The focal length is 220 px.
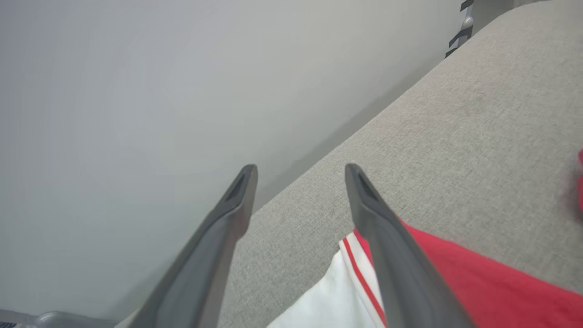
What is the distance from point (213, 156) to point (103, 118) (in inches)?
6.37

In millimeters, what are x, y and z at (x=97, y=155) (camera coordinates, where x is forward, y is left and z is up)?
(291, 262, 3)

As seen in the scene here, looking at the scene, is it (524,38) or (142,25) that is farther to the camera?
(524,38)

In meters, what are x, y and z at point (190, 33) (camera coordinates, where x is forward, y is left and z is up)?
(0.279, 0.129, 0.158)

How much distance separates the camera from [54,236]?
0.31 m

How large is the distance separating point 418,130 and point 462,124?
1.59 inches

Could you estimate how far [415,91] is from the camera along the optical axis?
30.4cm

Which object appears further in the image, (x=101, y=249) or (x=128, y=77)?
(x=101, y=249)

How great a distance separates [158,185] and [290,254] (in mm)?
282

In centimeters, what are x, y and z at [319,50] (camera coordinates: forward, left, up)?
(39.6, -5.1, 19.2)

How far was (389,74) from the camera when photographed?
53.3cm

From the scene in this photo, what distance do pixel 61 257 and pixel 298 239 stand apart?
1.336 feet

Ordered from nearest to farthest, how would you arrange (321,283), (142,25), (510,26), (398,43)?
(321,283)
(142,25)
(510,26)
(398,43)

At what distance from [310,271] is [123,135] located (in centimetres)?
29.9

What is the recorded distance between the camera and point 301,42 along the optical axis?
14.52 inches

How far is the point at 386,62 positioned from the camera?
505 mm

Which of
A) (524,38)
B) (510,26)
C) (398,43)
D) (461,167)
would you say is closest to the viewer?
(461,167)

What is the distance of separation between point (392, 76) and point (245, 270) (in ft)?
1.79

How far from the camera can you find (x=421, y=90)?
0.30 meters

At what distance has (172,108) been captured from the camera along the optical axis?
0.31 m

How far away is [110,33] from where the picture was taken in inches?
9.36

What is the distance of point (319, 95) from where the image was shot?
0.45 m

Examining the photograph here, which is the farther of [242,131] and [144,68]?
[242,131]
